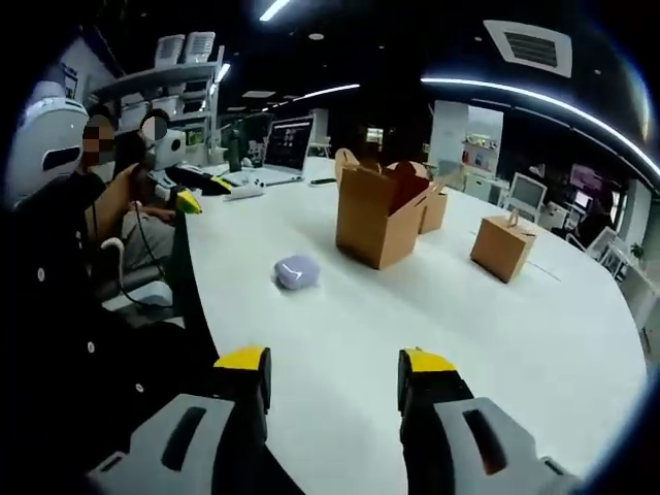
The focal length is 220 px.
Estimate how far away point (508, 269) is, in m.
0.28
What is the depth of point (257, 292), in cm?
25.0
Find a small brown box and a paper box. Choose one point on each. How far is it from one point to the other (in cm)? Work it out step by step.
Small brown box: pixel (436, 205), depth ≈ 42.8 cm
Paper box: pixel (382, 203), depth ≈ 26.7 cm
Difference in the image plane ≈ 16.5 cm
Depth difference = 42.8 − 26.7 = 16.1 cm
Total distance = √(difference in the image plane² + depth difference²) = √(16.5² + 16.1²) = 23.1 cm
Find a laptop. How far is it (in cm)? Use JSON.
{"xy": [290, 136], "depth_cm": 84.2}
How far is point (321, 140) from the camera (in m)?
5.22
